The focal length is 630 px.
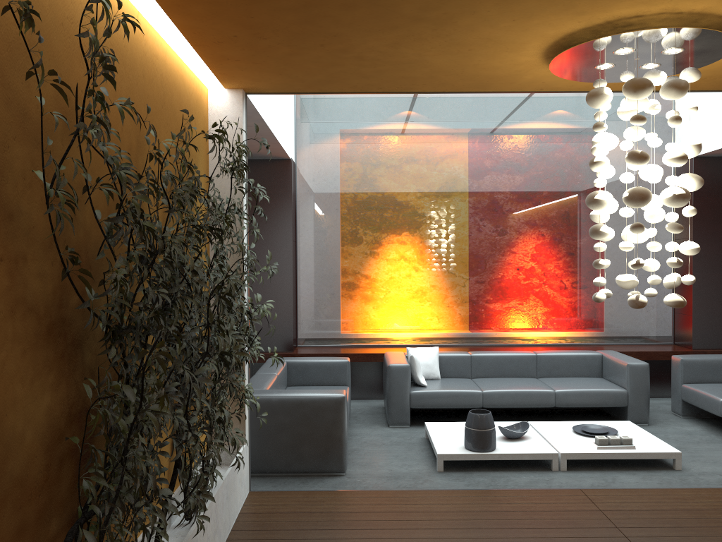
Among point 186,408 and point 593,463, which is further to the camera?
point 593,463

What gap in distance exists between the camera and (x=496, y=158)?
8221mm

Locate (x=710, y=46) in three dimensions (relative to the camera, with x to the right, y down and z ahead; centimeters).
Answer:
(195, -125, 350)

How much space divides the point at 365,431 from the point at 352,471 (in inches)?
47.5

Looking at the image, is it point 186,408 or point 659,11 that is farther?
point 659,11

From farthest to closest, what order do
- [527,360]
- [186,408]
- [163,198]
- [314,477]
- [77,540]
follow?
[527,360] → [314,477] → [163,198] → [186,408] → [77,540]

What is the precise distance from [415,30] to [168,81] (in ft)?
4.71

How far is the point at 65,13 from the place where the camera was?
2.34 m

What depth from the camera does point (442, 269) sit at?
8242 millimetres

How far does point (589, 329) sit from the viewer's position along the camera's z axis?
8.27 meters

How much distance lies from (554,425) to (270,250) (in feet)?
12.7

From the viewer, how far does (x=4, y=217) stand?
1.93 meters

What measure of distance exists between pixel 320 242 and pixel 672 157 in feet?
17.4

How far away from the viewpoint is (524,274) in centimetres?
825

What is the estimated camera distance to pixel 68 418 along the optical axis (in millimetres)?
2343

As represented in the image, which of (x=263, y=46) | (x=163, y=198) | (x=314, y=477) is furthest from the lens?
(x=314, y=477)

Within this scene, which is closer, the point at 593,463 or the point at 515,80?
the point at 515,80

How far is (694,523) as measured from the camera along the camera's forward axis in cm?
410

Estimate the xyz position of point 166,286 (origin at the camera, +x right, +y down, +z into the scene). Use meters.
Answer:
(-0.77, 0.06, 2.48)

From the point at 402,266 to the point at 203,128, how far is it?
14.1 ft

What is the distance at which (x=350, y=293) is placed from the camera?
27.1 ft

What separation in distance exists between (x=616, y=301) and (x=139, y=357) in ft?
25.0

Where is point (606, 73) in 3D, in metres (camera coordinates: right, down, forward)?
(1.56, -1.26, 3.98)
